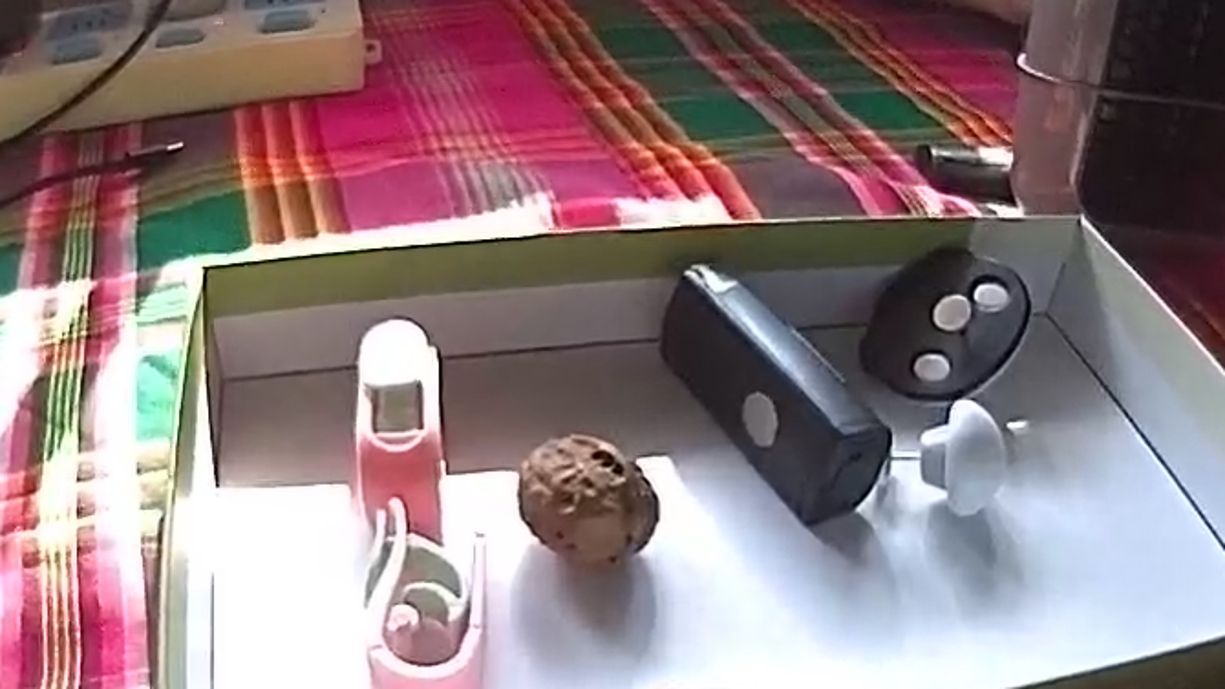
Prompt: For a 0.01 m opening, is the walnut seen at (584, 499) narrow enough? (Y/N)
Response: N

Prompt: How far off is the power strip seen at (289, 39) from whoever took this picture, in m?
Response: approximately 0.379 m

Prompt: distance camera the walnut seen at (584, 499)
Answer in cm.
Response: approximately 22.0 cm

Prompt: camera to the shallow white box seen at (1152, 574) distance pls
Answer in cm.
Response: approximately 25.3 cm

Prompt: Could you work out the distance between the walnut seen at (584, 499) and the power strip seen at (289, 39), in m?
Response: approximately 0.261 m

